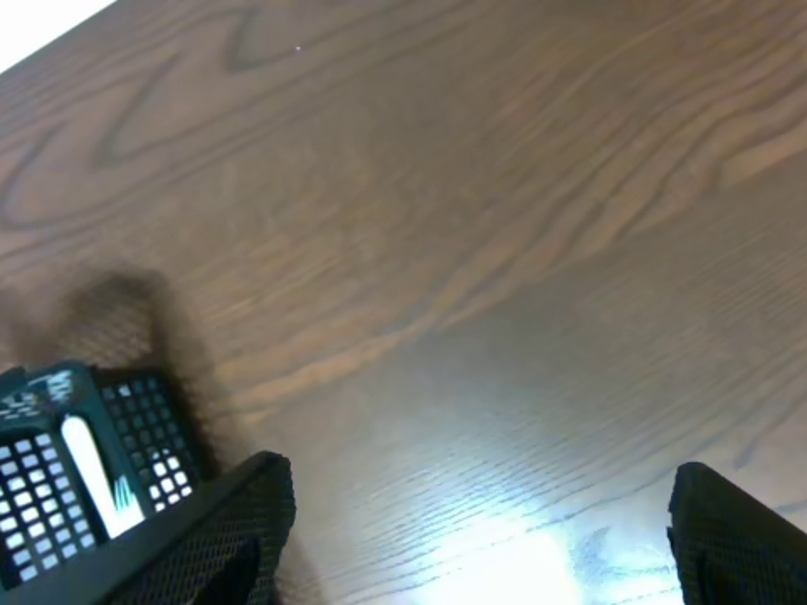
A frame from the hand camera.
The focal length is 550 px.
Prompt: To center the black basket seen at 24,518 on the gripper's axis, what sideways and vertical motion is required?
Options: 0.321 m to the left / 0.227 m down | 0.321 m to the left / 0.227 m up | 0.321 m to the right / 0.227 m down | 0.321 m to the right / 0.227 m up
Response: 0.321 m to the left / 0.227 m down

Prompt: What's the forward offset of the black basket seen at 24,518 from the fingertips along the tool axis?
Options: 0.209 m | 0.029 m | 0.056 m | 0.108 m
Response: 0.209 m

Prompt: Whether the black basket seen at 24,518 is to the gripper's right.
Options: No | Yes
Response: No

